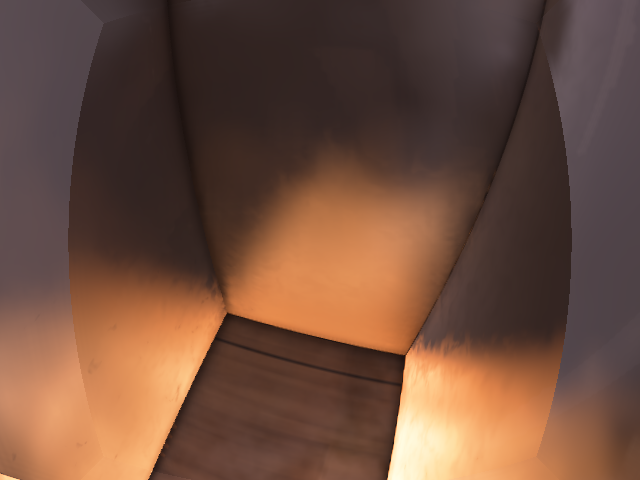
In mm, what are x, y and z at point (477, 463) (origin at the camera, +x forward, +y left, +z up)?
(171, -113, -160)

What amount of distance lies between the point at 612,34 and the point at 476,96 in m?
0.15

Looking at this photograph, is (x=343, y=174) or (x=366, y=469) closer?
(x=343, y=174)

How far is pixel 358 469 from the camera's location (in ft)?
1.30

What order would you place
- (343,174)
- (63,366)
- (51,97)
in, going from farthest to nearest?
(343,174)
(63,366)
(51,97)

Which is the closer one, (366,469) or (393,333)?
(366,469)

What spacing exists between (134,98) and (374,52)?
8.86 inches

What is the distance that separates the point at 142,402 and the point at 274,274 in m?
0.27

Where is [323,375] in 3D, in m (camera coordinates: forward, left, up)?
(0.517, -0.006, -0.233)

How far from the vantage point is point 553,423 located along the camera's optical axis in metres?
0.11

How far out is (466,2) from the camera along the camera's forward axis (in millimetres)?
190

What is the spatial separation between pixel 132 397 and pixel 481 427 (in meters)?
0.38

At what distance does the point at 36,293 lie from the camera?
7.07 inches

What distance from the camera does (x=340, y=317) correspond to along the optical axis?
20.14 inches

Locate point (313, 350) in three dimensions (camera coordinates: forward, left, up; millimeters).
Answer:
(552, 12, -198)

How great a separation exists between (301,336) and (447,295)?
29.3 centimetres

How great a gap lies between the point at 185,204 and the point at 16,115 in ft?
0.85

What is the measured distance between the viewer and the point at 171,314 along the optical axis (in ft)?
1.30

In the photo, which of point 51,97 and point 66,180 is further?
point 66,180

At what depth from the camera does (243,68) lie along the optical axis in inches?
10.92

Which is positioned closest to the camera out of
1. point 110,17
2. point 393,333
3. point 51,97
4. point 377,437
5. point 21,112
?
point 21,112

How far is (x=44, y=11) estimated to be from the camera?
0.12 meters

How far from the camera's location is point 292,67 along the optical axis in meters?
0.27
